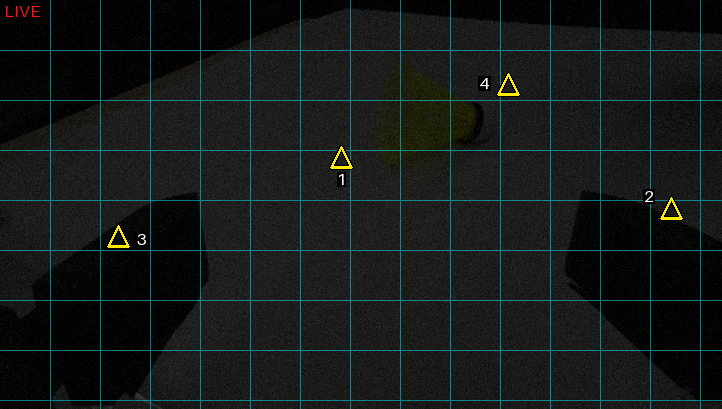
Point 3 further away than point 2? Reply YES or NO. NO
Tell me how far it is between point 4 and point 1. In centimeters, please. It's about 18.2 cm.
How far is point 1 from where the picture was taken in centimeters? 26.5 cm, roughly.
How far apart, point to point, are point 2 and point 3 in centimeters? That's roughly 25.7 cm.
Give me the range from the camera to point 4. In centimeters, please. Roughly 33.7 cm from the viewpoint.
